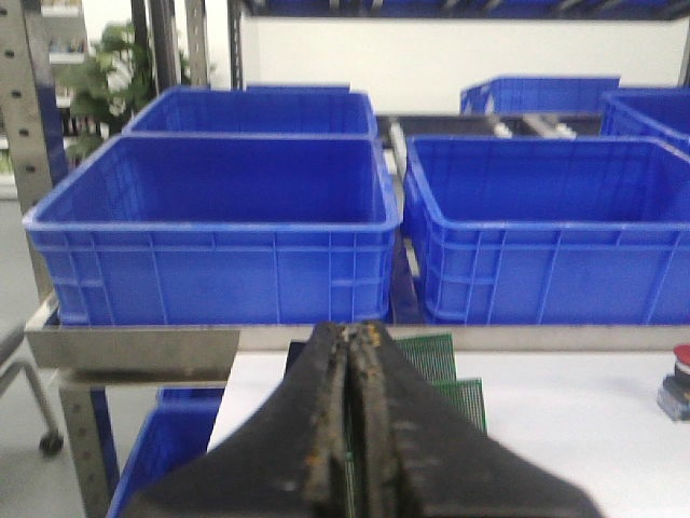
The camera depth at the point at (571, 384) is 61.3 cm.
The estimated depth of the point at (233, 105) from the camera is 113.7 cm.
The photo places the point at (428, 247) at a depth of 66.1 cm.
